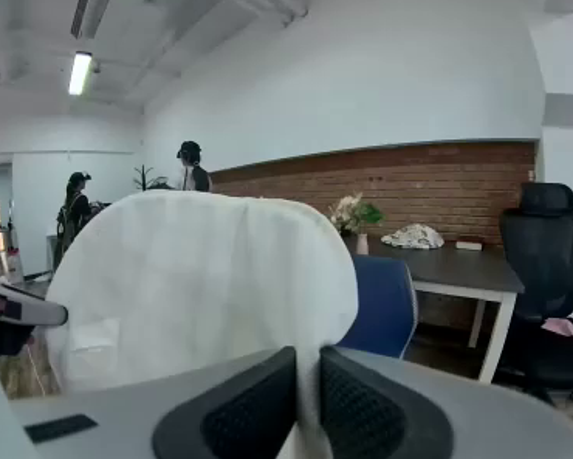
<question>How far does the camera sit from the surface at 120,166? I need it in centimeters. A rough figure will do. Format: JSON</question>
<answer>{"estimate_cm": 395}</answer>
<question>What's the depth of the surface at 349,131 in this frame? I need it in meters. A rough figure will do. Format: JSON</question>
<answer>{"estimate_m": 1.63}</answer>
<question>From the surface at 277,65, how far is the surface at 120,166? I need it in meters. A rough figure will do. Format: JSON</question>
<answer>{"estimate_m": 3.69}</answer>
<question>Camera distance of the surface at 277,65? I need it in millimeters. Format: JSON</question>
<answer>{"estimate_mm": 1961}</answer>
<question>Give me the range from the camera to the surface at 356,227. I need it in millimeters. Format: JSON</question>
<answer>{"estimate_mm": 1080}</answer>
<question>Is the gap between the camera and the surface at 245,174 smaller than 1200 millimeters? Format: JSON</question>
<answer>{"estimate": false}</answer>
